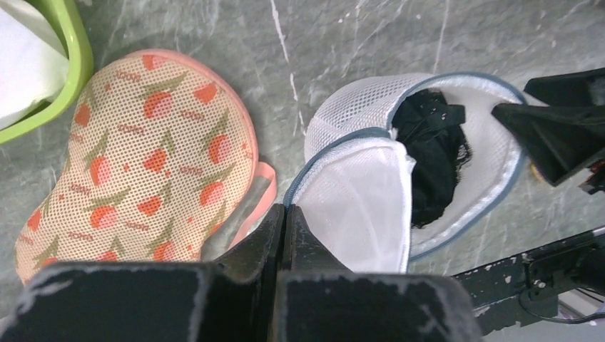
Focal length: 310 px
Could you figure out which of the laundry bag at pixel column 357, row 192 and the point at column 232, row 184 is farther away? point at column 232, row 184
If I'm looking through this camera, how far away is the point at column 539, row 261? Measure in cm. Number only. 44.1
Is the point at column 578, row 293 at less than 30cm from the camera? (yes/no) No.
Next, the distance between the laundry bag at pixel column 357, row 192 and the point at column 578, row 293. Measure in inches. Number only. 20.4
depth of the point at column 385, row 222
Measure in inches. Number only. 7.0
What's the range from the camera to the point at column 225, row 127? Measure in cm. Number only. 30.6
